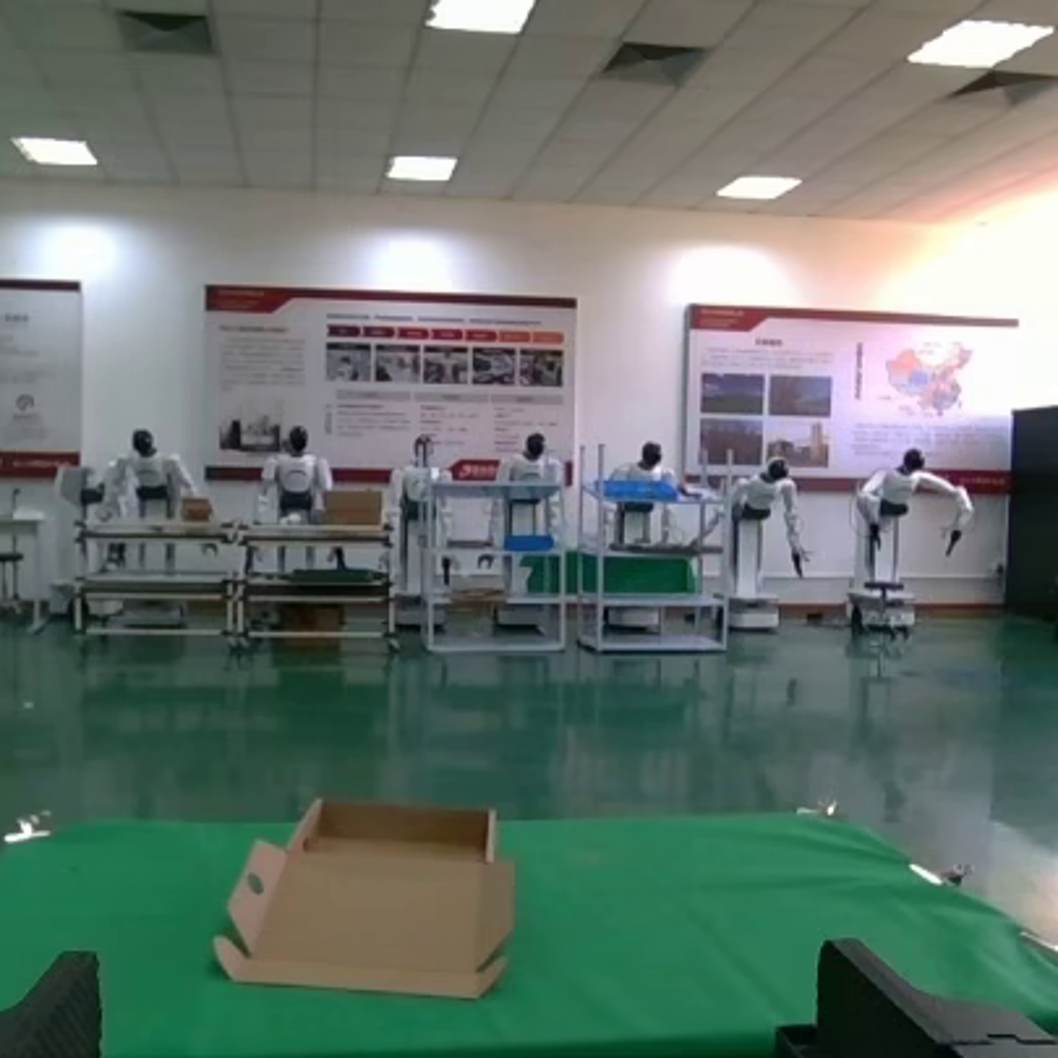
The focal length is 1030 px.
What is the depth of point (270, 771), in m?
4.475
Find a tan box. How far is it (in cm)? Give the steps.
Position in the image: (387, 897)
Edges: (234, 888), (513, 906)
Size in pixels = sqrt((513 - 234)**2 + (906 - 888)**2) = 280 px
True size ~ 29.7 cm
Distance from the camera = focal length * true size / size in pixels = 1030 * 29.7 / 280 = 109.3 cm
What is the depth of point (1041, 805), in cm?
411.6
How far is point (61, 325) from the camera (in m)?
8.151
